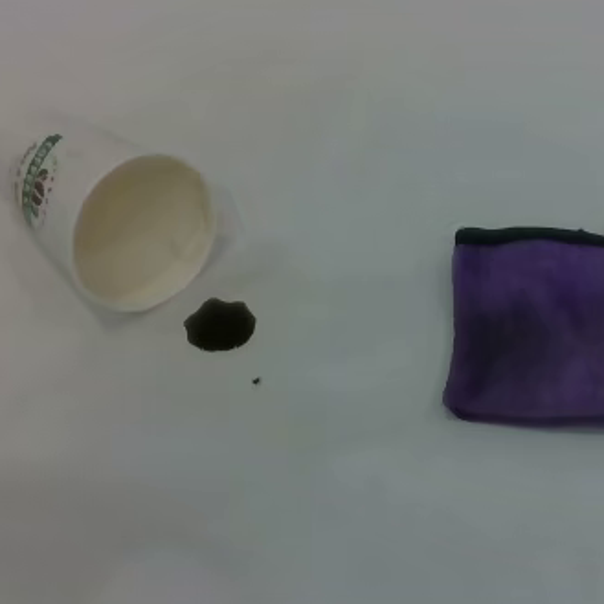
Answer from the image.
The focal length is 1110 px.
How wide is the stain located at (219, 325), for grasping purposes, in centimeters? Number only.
3.9
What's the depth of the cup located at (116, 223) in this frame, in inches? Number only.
24.4
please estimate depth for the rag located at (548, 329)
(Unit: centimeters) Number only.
58.5
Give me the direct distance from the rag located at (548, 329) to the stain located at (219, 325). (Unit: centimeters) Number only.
17.9
